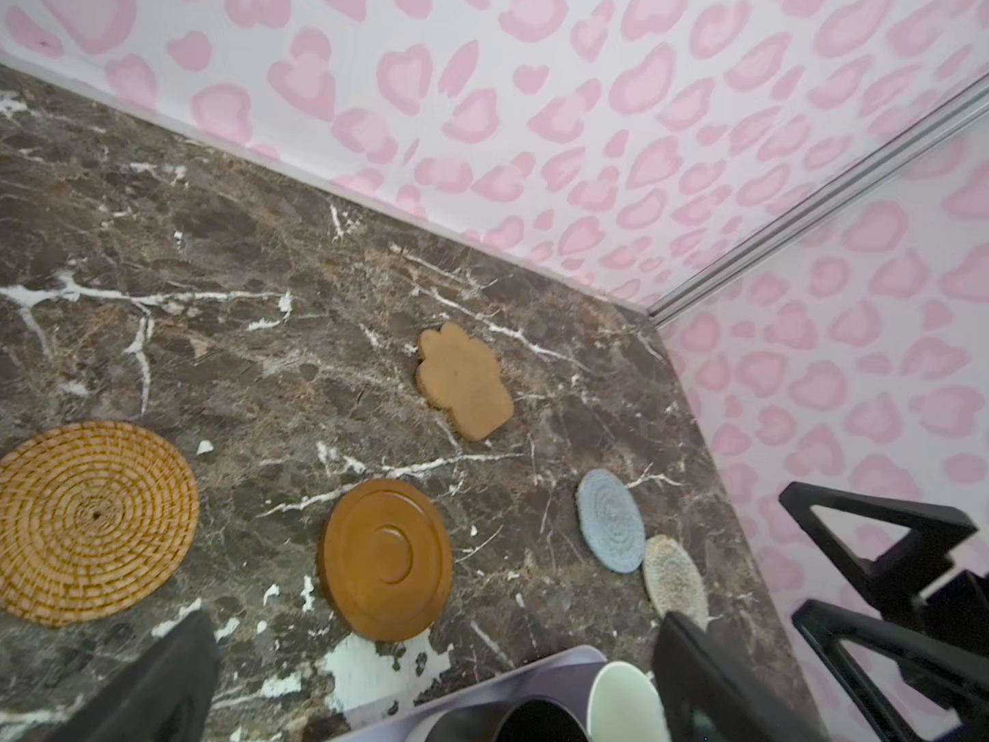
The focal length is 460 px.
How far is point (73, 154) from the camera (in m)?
0.360
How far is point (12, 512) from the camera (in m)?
0.244
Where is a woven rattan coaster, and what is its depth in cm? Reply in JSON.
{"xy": [81, 524], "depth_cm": 25.8}
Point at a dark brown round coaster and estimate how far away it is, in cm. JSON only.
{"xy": [386, 555], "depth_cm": 34.8}
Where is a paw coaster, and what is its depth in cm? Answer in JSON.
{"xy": [459, 370], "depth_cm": 48.3}
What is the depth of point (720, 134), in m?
0.584
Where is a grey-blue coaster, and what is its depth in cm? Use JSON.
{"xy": [605, 504], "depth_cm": 51.8}
